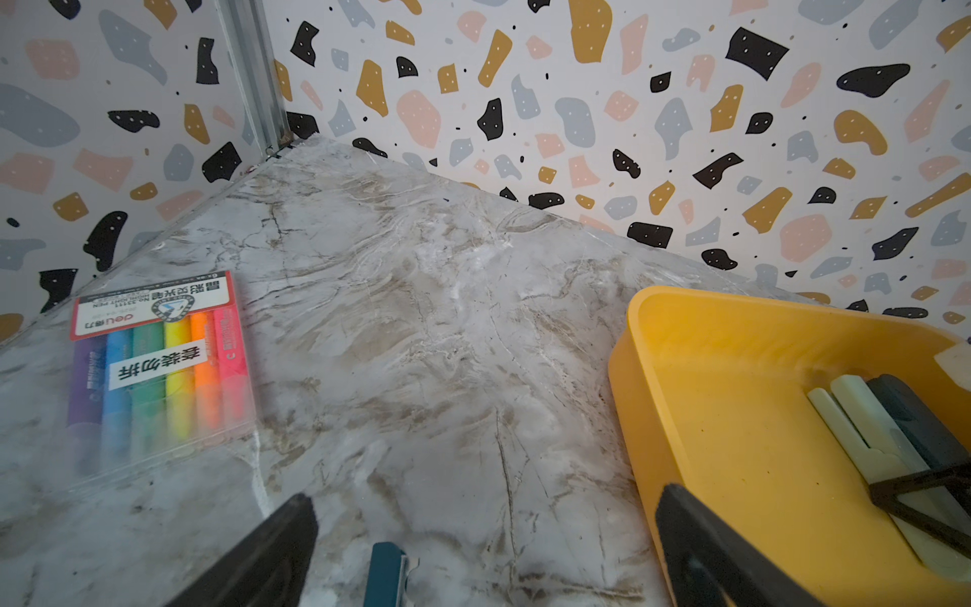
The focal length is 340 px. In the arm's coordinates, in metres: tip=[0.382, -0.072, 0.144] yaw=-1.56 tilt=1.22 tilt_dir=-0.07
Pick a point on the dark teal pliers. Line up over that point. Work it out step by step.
Dark teal pliers: at (386, 572)
Where the gripper would land: (433, 580)
Gap right in the picture ≈ -0.026 m
Gap up in the picture ≈ 0.000 m
Picture right, in the arm's axes = (cos(yaw), sin(yaw)) = (cos(-1.56), sin(-1.56)) = (0.011, -1.000)
Picture up, in the arm's axes = (-sin(yaw), cos(yaw)) = (1.000, 0.011)
Move = gap right × picture right + gap up × picture up = -0.026 × (0.011, -1.000) + 0.000 × (1.000, 0.011) = (0.000, 0.026) m
Target = tip + move = (0.382, -0.072) + (0.000, 0.026) = (0.382, -0.046) m
Length of the move = √(0.000² + 0.026²) = 0.026 m
Lined up already (within 0.02 m)? 0.026 ≥ 0.02, so no
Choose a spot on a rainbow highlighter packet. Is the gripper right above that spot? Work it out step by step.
Rainbow highlighter packet: at (158, 356)
Where the gripper would land: (433, 580)
Gap right in the picture ≈ -0.189 m
Gap up in the picture ≈ 0.105 m
Picture right, in the arm's axes = (cos(yaw), sin(yaw)) = (cos(-1.56), sin(-1.56)) = (0.011, -1.000)
Picture up, in the arm's axes = (-sin(yaw), cos(yaw)) = (1.000, 0.011)
Move = gap right × picture right + gap up × picture up = -0.189 × (0.011, -1.000) + 0.105 × (1.000, 0.011) = (0.103, 0.190) m
Target = tip + move = (0.382, -0.072) + (0.103, 0.190) = (0.485, 0.118) m
Length of the move = √(0.103² + 0.190²) = 0.216 m
Lined up (within 0.02 m)? 0.216 ≥ 0.02, so no
